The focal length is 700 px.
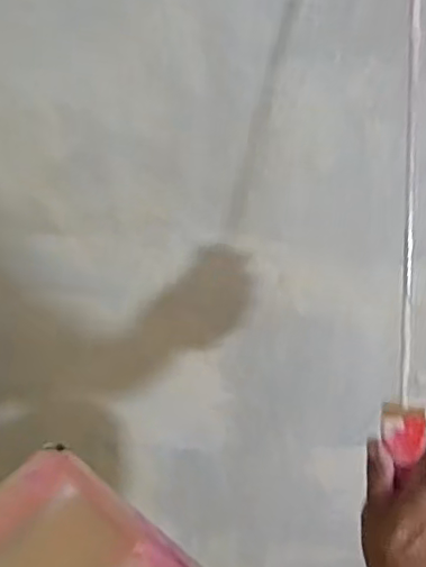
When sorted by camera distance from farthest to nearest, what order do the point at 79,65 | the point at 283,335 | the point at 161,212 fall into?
the point at 283,335
the point at 161,212
the point at 79,65

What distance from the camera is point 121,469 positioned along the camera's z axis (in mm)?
1040

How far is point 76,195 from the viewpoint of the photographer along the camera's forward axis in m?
0.676

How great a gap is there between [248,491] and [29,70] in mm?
701

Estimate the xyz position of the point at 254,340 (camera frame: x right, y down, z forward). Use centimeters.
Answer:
(4.8, 6.6, 78.8)

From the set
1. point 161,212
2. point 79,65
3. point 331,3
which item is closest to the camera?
point 331,3

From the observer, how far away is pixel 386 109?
549 millimetres

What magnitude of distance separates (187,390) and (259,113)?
42.7 cm

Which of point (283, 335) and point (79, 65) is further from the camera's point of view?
point (283, 335)

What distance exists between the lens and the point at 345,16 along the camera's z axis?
1.650 ft

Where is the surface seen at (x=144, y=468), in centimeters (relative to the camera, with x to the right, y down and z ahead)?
(-10.2, 27.7, 102.9)

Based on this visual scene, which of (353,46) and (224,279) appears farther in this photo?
(224,279)

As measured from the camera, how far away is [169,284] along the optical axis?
0.736m

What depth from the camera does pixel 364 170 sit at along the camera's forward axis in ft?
1.949

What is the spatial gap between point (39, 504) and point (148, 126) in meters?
0.366

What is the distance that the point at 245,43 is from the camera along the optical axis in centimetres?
53.3

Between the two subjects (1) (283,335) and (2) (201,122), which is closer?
(2) (201,122)

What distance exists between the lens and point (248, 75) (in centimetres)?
54.9

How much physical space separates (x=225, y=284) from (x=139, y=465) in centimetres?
42.4

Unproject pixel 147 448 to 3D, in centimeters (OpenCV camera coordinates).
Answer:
(-9.4, 24.0, 100.2)

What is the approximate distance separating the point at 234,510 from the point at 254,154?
0.676 m

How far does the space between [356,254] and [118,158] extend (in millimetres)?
240

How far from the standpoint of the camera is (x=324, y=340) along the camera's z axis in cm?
78.8
